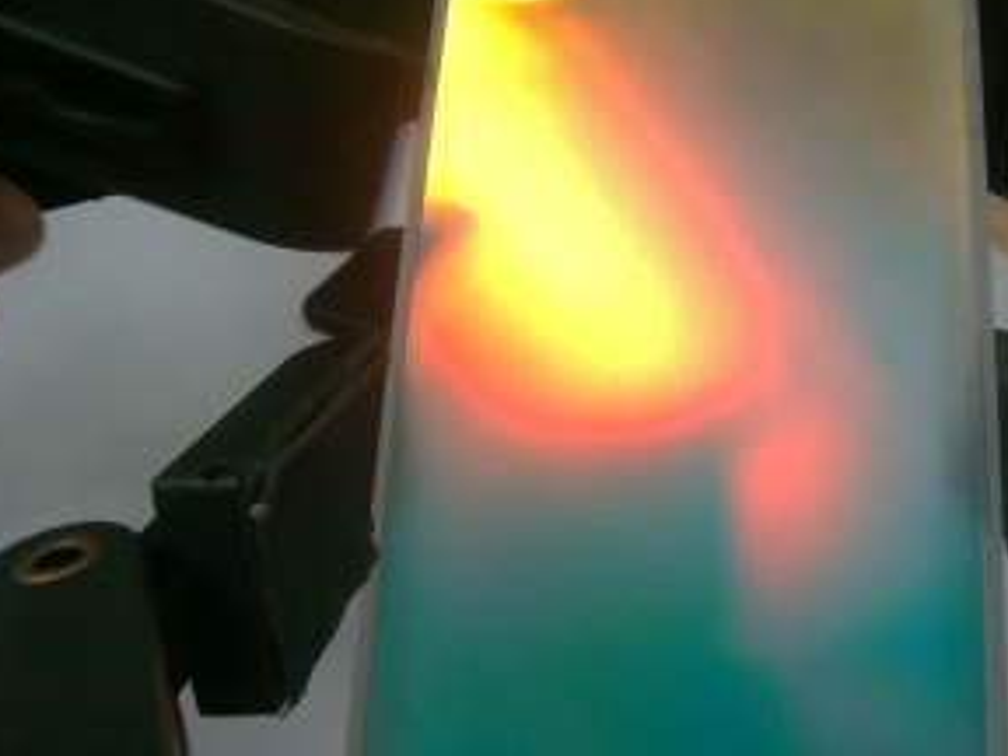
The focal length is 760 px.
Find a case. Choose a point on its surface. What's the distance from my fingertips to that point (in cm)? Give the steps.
Where the fingertips would meet: at (664, 379), depth: about 11.2 cm
Case: at (670, 442), depth: about 7.7 cm
Ahead = object depth - fingertip depth = 7.7 - 11.2 = -3.5 cm
Right of the fingertips: about -0.2 cm
Down from the fingertips: about 0.4 cm
Distance = sqrt(ahead^2 + right^2 + down^2) = sqrt((-3.5)^2 + (-0.2)^2 + 0.4^2) = 3.5 cm
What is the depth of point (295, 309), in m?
0.341
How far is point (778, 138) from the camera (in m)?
0.083
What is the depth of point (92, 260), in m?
0.358
